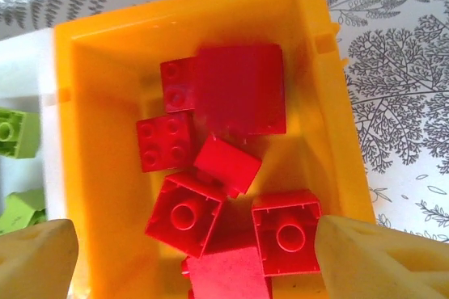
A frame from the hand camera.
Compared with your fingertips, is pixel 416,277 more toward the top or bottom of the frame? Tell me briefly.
Pixel 416,277 is closer to the bottom edge than the fingertips.
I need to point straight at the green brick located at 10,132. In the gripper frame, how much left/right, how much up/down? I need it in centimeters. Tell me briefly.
Move 12.6 centimetres to the left and 3.3 centimetres down.
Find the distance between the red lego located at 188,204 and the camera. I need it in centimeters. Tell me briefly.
The red lego located at 188,204 sits about 15.5 centimetres away.
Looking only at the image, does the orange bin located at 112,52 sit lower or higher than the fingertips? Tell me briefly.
In the image, the orange bin located at 112,52 appears higher than the fingertips.
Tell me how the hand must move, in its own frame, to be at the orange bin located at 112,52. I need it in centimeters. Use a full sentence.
That's 4.1 centimetres to the left, 3.2 centimetres up and 8.7 centimetres forward.
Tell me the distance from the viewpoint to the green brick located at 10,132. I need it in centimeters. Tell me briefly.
Maybe 21.8 centimetres.
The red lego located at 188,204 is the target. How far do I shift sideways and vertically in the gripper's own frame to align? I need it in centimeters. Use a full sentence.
The gripper should go 0.3 centimetres to the left and 3.5 centimetres down.
